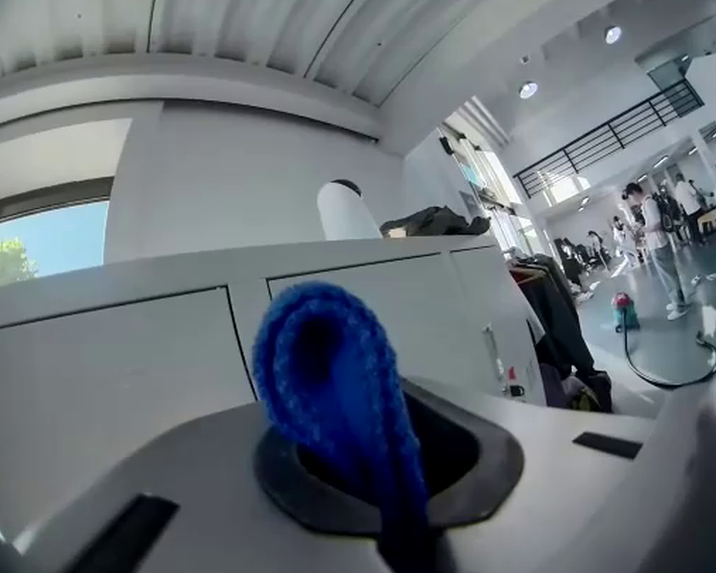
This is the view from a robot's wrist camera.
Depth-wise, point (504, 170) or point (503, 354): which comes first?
Point (503, 354)
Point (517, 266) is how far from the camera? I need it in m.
1.08 m
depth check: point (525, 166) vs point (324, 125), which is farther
Point (525, 166)
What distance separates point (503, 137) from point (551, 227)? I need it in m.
2.89 m
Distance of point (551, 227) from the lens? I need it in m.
4.56 m
